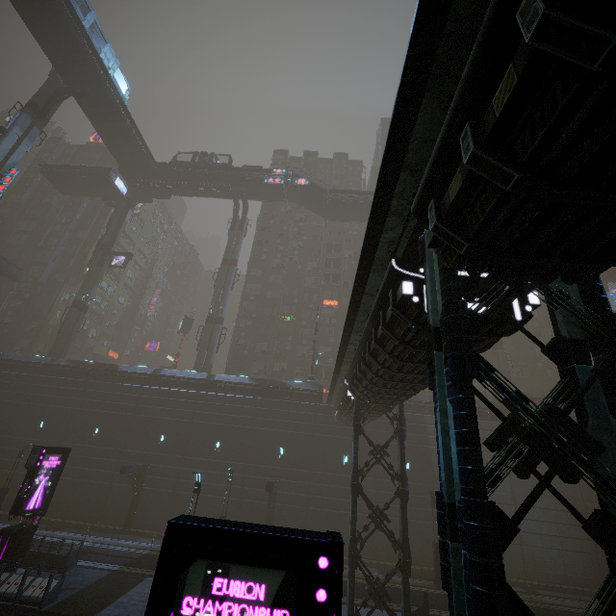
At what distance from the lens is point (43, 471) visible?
17.0 metres

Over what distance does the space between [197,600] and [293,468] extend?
27443 millimetres

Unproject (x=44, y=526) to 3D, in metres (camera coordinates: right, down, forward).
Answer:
(-20.99, 17.39, 24.56)

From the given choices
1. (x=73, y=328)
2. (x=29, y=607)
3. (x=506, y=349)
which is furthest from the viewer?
(x=506, y=349)

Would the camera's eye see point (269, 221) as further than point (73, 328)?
Yes

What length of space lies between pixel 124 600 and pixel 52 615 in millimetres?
2822

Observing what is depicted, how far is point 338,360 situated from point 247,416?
56.0 ft

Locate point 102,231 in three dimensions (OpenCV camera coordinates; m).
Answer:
(-37.38, -13.92, 56.03)

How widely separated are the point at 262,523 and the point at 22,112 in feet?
151

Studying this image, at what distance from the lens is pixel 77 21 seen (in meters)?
29.3

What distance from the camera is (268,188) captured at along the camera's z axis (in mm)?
44438

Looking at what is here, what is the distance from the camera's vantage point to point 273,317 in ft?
156

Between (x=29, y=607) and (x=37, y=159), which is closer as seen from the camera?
(x=29, y=607)

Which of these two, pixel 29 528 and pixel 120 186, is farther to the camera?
pixel 120 186

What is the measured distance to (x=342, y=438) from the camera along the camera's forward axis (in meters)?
29.3

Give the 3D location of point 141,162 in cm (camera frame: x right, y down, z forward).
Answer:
(-2293, -2014, 4253)

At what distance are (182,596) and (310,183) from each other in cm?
4241

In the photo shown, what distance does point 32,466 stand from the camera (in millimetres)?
16312

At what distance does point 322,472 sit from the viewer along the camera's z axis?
2850cm

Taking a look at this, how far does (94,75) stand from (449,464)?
152ft

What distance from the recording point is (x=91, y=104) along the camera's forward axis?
117 ft

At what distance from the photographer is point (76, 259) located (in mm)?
52906

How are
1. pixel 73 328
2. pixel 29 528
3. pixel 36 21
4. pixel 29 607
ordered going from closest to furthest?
pixel 29 607 < pixel 29 528 < pixel 36 21 < pixel 73 328
